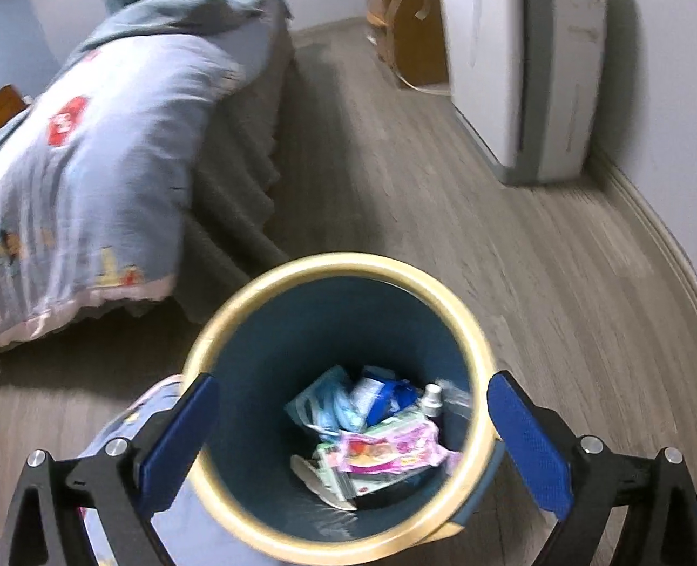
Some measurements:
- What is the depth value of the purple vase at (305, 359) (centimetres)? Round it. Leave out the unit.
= Not found
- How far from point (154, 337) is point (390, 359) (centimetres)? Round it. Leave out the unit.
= 54
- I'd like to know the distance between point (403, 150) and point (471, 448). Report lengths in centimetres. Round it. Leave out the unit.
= 81
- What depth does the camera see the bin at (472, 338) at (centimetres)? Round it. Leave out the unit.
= 23
